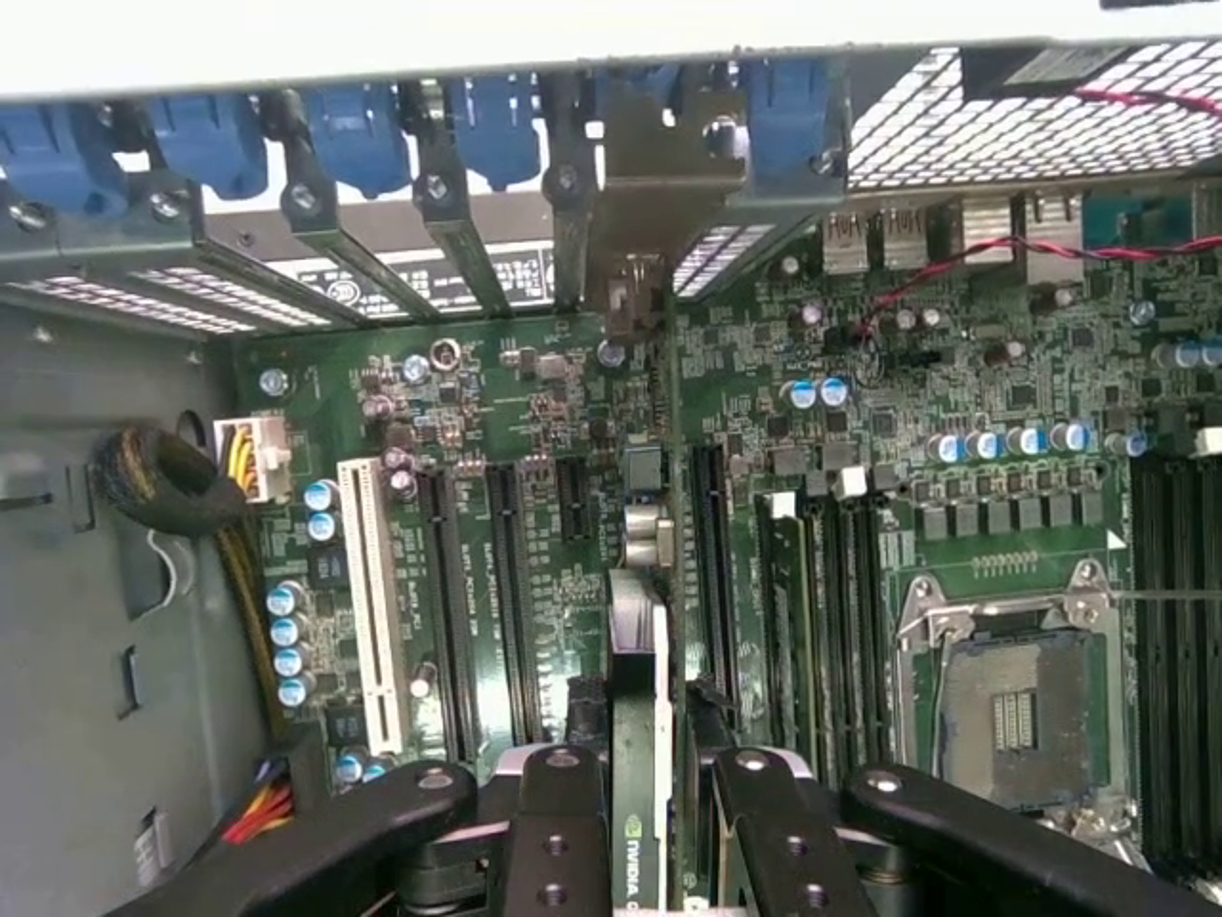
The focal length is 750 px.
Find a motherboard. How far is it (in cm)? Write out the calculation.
Position in the image: (884, 526)
Edge pixels: (270, 609), (1203, 521)
Size in the image = sqrt((1203 - 270)^2 + (609 - 521)^2) = 937 px
Actual size ≈ 29.4 cm
Distance from the camera = focal length * actual size / size in the image = 750 * 29.4 / 937 = 23.5 cm
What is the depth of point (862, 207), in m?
0.20
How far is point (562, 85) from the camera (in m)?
0.11
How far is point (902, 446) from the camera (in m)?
0.24
